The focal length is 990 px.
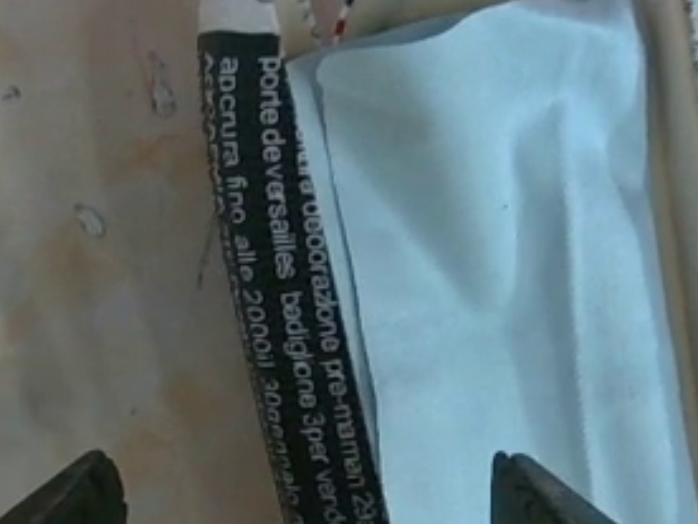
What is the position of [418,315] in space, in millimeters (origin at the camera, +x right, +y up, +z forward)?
(12, -10, 179)

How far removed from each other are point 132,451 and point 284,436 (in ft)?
0.157

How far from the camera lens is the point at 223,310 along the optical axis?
0.564 feet

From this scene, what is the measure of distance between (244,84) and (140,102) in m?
0.051

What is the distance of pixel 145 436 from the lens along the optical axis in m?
0.164

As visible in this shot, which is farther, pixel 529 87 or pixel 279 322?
pixel 529 87

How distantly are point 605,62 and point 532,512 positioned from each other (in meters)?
0.079

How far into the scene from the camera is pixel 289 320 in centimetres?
12.1

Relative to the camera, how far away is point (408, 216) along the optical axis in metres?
0.173

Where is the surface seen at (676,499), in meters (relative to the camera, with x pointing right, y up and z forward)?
(0.061, -0.044, 0.183)

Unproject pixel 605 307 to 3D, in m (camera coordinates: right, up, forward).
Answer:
(0.045, -0.008, 0.178)

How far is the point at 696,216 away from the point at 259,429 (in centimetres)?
8.4

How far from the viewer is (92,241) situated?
6.25 inches

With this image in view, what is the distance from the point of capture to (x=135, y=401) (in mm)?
163

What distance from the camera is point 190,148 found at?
0.553 ft

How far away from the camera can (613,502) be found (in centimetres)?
18.5

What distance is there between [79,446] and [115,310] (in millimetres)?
23

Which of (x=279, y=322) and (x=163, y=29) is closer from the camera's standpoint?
(x=279, y=322)

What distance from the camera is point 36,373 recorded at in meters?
0.153

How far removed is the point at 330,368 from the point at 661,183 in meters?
0.081
